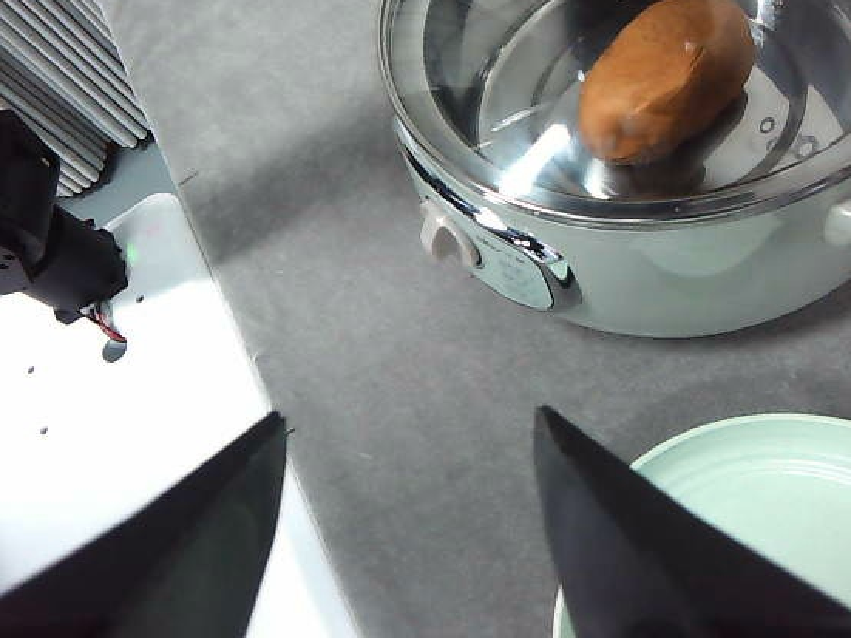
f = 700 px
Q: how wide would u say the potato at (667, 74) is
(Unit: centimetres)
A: about 6.3 centimetres
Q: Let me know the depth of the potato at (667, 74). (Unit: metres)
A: about 0.305 metres
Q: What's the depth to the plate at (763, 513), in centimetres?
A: about 31.0 centimetres
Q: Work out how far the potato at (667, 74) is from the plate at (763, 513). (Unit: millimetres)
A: about 197 millimetres
